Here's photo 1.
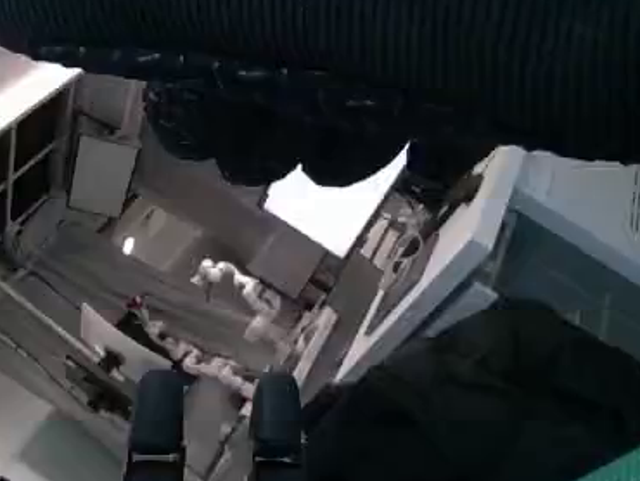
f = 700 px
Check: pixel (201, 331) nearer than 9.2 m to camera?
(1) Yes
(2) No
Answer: 1
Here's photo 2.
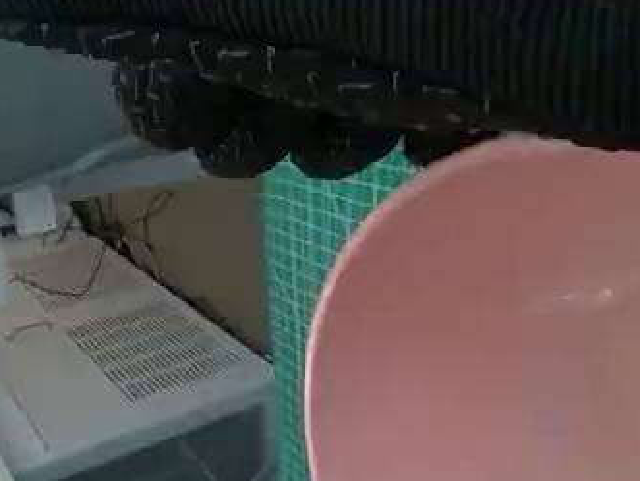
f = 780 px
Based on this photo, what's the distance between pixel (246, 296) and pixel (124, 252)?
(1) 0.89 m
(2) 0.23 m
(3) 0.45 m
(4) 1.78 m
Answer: 1
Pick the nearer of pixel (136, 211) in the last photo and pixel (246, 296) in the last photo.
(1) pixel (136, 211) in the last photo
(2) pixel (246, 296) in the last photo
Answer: 2
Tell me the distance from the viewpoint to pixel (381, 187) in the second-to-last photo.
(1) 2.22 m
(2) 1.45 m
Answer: 1
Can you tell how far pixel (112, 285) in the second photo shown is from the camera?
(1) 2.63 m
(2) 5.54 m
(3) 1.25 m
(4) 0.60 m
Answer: 1
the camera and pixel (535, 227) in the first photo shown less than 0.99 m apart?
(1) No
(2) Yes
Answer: 1
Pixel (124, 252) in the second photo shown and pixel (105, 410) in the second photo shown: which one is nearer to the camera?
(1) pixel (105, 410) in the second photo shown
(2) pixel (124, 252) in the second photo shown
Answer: 1
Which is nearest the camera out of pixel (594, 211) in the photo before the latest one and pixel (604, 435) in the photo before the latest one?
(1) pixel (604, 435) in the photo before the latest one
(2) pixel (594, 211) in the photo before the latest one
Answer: 1
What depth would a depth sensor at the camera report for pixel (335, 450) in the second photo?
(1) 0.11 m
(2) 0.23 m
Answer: 2
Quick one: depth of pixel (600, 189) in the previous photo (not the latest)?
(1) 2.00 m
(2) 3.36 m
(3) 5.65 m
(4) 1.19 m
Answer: 1
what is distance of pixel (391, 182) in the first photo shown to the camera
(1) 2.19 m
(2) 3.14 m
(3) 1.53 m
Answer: 1
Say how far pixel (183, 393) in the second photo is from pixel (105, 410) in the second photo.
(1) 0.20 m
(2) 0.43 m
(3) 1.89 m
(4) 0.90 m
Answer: 1
